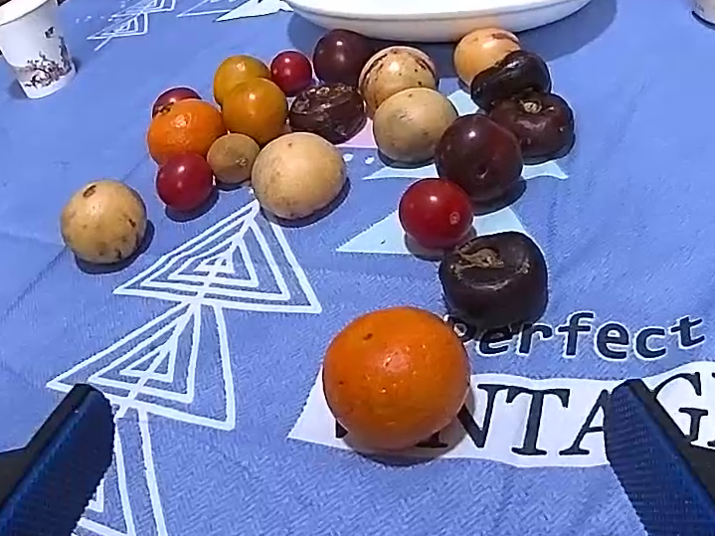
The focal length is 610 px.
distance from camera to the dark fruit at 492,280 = 8.5 inches
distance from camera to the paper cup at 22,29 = 17.6 inches
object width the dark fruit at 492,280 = 1.6 inches
